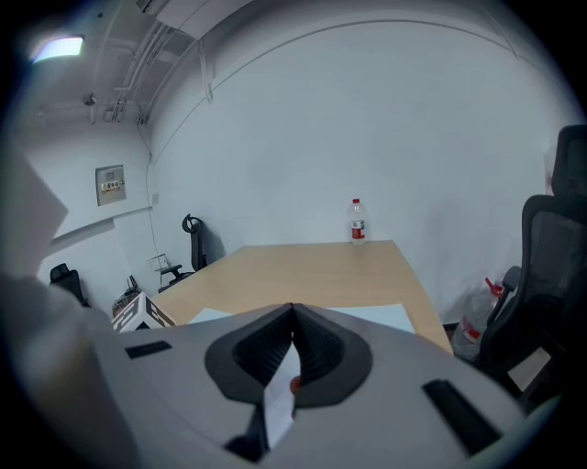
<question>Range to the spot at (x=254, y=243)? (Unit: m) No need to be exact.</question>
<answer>The spot at (x=254, y=243) sits about 1.00 meters away.</answer>
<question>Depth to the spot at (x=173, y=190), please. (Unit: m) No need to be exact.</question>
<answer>1.29 meters.</answer>
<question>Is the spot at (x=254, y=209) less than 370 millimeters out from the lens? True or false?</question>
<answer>False</answer>
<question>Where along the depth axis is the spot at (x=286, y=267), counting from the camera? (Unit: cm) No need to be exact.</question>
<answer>It's 59 centimeters away.</answer>
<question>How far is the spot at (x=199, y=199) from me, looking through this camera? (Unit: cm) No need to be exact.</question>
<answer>Around 112 centimeters.</answer>
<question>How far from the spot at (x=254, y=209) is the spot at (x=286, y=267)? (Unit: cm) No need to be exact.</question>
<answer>51 centimeters</answer>
